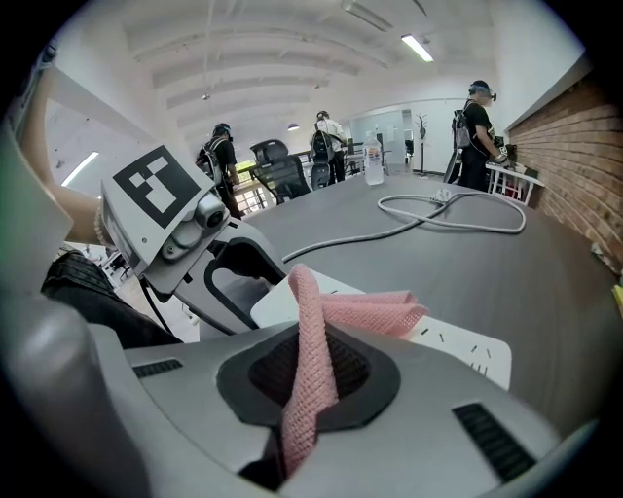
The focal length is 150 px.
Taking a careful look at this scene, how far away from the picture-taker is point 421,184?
17.92 inches

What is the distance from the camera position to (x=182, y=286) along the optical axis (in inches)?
3.64

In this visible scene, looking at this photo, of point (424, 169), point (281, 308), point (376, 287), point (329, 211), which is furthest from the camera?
point (424, 169)

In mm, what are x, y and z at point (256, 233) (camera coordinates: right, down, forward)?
(-70, -16, 172)

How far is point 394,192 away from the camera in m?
0.42

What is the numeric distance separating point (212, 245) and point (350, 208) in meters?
0.33

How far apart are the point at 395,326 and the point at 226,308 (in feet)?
0.48

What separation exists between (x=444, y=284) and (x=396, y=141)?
19.378ft

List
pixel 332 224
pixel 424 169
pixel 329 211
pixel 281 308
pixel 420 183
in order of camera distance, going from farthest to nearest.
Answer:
pixel 424 169 → pixel 420 183 → pixel 329 211 → pixel 332 224 → pixel 281 308

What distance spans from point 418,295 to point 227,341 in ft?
0.59

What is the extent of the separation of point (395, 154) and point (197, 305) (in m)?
6.05

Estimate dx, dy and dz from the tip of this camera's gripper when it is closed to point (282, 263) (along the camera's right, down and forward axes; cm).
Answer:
(-3.3, -3.2, 8.0)

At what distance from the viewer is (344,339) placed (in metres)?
0.07

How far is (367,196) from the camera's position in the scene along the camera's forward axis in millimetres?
429

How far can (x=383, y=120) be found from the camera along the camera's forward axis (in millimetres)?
3674

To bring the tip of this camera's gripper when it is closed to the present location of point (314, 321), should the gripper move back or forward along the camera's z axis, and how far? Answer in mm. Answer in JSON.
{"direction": "back", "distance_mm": 20}

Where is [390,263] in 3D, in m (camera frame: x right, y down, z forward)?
(0.108, 0.023, 0.189)

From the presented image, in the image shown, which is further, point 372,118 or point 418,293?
point 372,118

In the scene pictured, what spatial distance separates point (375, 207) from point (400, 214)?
7.6 cm

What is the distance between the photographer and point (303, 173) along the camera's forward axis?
1130 millimetres

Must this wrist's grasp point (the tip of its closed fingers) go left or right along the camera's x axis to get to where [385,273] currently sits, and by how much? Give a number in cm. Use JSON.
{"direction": "right", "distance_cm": 10.1}

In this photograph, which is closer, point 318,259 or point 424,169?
point 318,259

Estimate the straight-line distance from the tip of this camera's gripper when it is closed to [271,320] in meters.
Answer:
0.04

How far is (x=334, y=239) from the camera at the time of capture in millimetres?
268

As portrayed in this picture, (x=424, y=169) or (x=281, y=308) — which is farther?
(x=424, y=169)

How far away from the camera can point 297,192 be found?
131.6cm

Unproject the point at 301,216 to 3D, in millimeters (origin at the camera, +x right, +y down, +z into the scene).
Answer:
(-34, -85, 401)
